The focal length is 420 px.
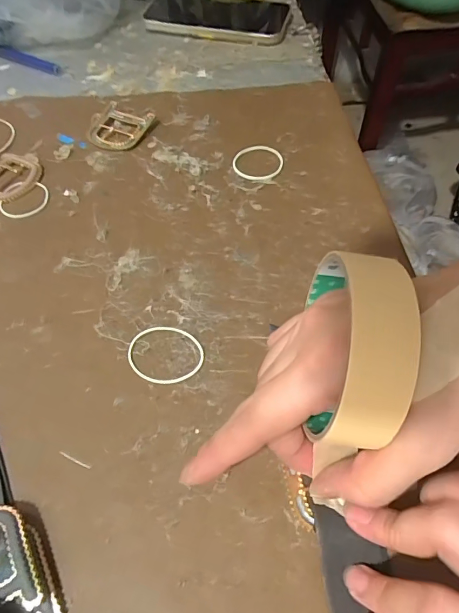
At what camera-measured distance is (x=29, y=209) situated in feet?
1.044

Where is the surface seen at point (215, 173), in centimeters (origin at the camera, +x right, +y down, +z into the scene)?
(-1.1, -10.7, 33.6)

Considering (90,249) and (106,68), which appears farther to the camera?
(106,68)

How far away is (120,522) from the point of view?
0.658 feet

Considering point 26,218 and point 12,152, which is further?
point 12,152

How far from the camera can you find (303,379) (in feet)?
0.521

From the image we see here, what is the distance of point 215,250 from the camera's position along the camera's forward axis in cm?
29.3

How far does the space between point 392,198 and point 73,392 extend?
1089 millimetres

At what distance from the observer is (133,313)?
266 mm

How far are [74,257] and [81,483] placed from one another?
0.152 meters

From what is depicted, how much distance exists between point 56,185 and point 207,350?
193 mm

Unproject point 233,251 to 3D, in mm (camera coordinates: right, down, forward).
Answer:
(2, -38, 290)

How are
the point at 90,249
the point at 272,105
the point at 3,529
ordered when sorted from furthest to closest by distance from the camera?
the point at 272,105
the point at 90,249
the point at 3,529

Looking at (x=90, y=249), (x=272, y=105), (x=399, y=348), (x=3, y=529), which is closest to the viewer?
(x=399, y=348)

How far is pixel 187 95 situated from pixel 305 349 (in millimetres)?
321

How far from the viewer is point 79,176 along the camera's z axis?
0.338m

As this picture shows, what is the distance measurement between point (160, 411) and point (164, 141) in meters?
0.237

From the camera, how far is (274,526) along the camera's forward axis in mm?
199

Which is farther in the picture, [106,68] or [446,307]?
[106,68]

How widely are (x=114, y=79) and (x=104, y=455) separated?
1.191ft

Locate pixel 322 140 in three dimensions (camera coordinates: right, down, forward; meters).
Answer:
(0.078, -0.140, 0.352)

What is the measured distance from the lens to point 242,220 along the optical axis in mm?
306

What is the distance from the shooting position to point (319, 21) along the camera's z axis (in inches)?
50.65
